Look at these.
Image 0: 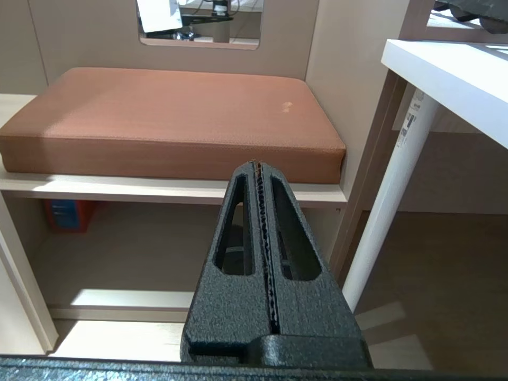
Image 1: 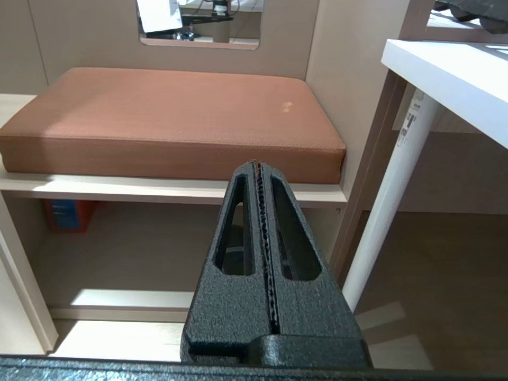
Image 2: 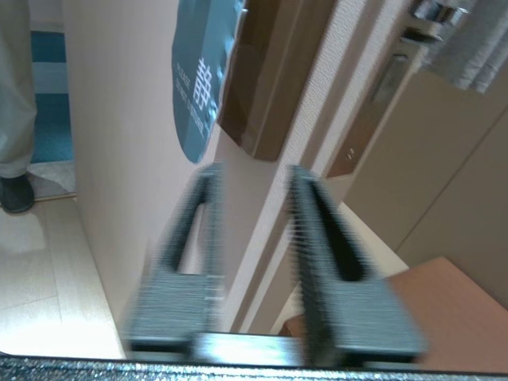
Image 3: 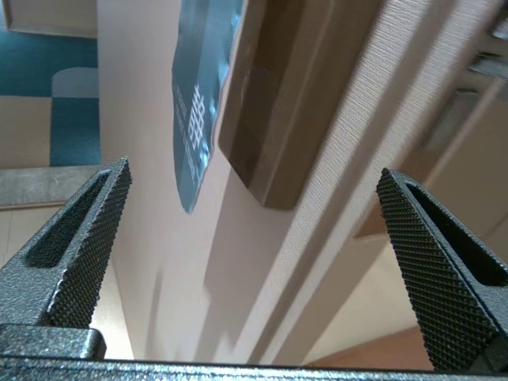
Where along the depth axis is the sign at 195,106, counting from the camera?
Roughly 14.8 cm

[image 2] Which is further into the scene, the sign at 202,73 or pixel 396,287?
Pixel 396,287

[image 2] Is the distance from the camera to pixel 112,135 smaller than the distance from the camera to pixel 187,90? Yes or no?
No

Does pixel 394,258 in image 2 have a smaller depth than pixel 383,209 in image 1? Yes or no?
No

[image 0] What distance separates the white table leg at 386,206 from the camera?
Roughly 61.2 cm

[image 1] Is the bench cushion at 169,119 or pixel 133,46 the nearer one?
The bench cushion at 169,119

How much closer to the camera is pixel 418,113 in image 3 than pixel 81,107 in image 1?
57.9 cm

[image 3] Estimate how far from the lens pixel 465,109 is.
Roughly 14.9 cm

